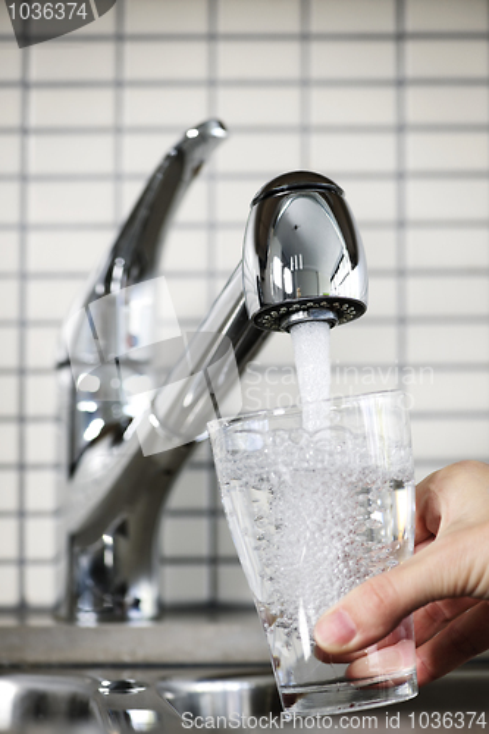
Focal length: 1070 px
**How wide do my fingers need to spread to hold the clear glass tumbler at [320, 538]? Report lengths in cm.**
Looks like 7 centimetres.

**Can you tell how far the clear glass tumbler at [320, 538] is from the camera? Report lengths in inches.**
It's 16 inches away.

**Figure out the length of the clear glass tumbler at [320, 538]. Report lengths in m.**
around 0.12 metres

